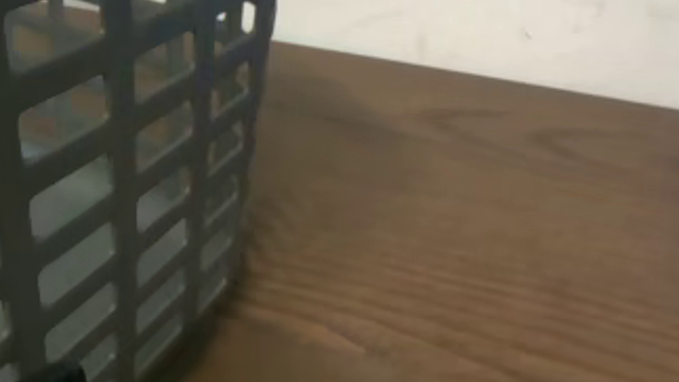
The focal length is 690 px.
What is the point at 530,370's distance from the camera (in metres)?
0.320

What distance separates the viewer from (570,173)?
1.551ft

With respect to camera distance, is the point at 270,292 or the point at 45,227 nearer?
the point at 45,227

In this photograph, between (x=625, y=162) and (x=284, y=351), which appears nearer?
(x=284, y=351)

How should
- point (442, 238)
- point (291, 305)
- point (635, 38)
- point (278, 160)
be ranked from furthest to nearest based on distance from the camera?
point (635, 38) > point (278, 160) > point (442, 238) > point (291, 305)

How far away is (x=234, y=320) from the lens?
0.335 m

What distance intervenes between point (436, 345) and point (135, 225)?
0.178 metres

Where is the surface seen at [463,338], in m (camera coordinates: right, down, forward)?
(0.061, 0.072, 0.334)

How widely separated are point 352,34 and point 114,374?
1.460ft

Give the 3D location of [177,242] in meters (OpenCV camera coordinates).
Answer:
(-0.055, 0.017, 0.240)

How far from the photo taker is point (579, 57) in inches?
22.65

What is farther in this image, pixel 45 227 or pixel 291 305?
pixel 291 305

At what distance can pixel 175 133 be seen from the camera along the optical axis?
20.9 cm

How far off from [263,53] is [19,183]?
0.105 m

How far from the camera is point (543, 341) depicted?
336 millimetres

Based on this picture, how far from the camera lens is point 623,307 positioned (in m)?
0.361

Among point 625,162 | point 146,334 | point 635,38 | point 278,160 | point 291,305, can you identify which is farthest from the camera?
point 635,38

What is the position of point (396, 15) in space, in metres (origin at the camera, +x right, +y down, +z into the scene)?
(0.051, -0.155, 0.596)

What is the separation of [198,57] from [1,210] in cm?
7.1

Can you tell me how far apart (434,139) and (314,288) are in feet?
0.609

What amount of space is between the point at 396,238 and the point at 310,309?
7.9cm

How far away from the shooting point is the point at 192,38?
0.637 feet

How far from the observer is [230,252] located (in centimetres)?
27.8
